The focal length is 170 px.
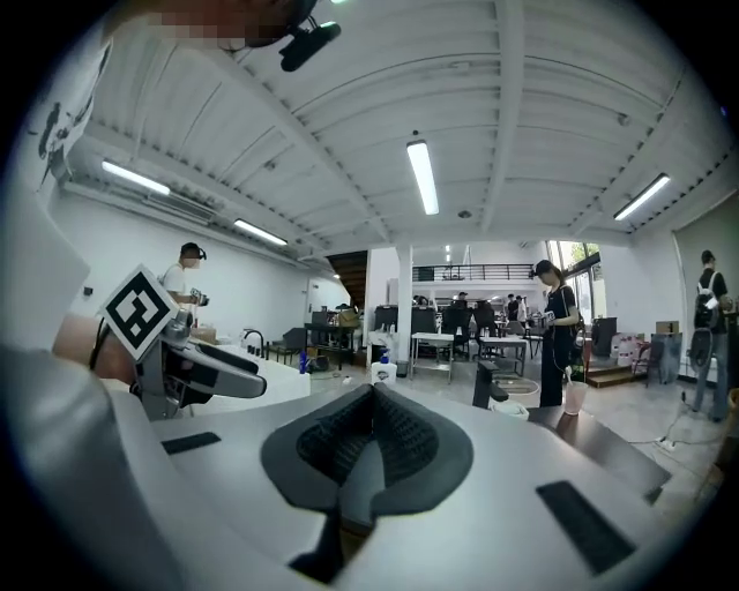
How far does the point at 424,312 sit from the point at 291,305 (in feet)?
14.68

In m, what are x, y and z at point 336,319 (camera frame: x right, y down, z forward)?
(-0.892, 0.552, 4.218)

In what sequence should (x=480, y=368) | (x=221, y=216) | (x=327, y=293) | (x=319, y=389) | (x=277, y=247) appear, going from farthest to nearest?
(x=327, y=293)
(x=277, y=247)
(x=221, y=216)
(x=319, y=389)
(x=480, y=368)

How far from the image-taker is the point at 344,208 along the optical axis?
3.07m

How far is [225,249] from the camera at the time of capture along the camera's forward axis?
3765 millimetres

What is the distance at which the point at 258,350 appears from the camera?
1.79m

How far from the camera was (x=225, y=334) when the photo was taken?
12.409 ft

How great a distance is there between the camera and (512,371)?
2.56m

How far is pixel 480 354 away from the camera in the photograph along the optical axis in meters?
3.28

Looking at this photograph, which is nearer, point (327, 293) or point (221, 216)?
point (221, 216)

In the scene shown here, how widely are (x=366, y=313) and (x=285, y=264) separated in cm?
345.9

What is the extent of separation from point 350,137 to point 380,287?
3.63 m

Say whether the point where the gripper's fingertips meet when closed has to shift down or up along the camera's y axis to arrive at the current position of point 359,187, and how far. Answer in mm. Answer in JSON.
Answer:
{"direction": "up", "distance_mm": 1776}

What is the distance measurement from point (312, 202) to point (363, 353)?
329.9 centimetres

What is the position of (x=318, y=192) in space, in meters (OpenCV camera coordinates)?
(-0.914, -1.748, 2.592)

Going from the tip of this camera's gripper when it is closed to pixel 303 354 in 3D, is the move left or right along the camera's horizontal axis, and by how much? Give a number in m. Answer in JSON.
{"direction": "left", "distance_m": 0.601}

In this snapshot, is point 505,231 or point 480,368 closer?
point 480,368

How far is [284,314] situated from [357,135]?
545.3cm

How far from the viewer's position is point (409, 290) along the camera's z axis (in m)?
3.62

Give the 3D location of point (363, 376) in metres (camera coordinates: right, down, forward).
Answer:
(-0.189, 1.552, 3.203)

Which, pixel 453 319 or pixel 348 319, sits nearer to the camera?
pixel 453 319

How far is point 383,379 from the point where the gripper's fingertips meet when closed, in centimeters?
55.8

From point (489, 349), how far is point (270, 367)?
12.540ft

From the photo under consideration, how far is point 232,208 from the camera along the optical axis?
2766mm

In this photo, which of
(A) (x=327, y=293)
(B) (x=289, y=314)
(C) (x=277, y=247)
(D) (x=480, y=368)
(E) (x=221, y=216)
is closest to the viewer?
(D) (x=480, y=368)

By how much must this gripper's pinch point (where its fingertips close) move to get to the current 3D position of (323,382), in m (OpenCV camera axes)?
(-0.830, 1.415, 2.645)

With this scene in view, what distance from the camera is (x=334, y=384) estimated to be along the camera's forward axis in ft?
8.86
